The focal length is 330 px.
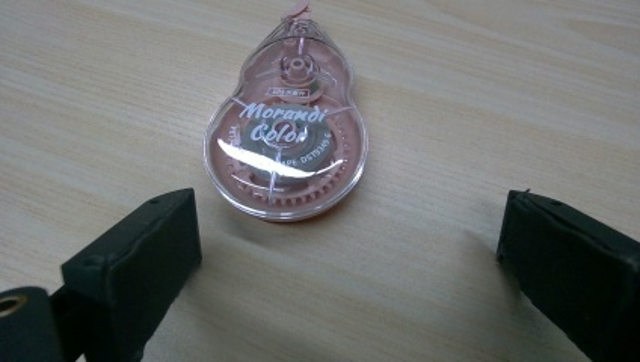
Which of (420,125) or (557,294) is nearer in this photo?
(557,294)

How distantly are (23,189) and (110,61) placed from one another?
0.209ft

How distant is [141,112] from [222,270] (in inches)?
2.93

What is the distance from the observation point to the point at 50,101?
13.3 cm

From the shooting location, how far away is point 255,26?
0.498ft

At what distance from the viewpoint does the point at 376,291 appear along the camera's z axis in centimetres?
9.7

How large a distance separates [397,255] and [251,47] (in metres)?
0.108

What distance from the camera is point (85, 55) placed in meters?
0.145

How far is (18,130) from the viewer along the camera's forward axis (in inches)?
4.97

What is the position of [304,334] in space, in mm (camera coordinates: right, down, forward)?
(-4, 43, 92)

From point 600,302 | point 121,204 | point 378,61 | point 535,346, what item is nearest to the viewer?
point 600,302

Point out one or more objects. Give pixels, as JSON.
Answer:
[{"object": "pink clear correction-tape roller", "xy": [287, 142]}]

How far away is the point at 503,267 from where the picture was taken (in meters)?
0.100

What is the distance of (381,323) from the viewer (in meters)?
0.093

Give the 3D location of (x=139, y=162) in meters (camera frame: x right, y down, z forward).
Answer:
(-0.066, -0.007, 0.119)

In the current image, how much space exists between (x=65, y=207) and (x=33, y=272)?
22mm

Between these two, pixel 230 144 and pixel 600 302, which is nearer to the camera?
pixel 600 302

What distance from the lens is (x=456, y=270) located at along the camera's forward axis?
10.0cm
